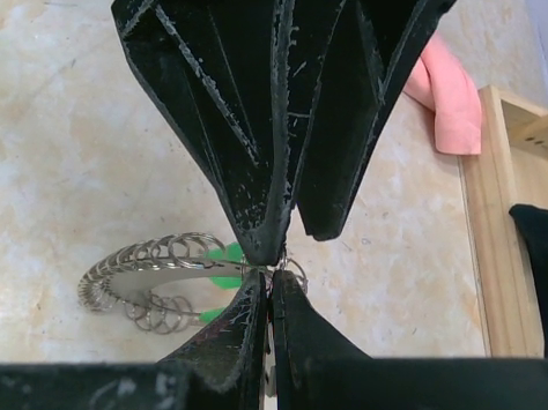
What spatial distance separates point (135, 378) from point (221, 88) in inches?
3.93

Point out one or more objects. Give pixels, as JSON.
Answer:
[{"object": "keyring", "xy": [142, 275]}, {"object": "green key", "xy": [220, 256]}]

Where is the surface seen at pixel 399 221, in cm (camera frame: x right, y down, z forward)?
(11.7, 1.5, 41.7)

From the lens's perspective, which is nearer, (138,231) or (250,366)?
(250,366)

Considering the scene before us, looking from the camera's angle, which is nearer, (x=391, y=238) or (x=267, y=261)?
(x=267, y=261)

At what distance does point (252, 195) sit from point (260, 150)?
15mm

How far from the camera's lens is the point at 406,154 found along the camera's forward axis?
1.468 ft

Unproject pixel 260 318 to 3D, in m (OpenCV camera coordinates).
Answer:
(-0.003, 0.025, 0.101)

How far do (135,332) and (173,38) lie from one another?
0.199m

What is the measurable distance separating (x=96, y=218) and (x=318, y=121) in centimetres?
18.1

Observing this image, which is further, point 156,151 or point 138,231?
point 156,151

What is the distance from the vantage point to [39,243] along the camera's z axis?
0.836 feet

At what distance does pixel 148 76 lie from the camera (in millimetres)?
134

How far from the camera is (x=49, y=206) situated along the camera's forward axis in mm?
263

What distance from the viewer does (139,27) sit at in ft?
0.412

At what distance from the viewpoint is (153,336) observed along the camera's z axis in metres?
0.273

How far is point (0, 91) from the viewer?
0.265 metres

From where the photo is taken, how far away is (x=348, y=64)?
13.1cm
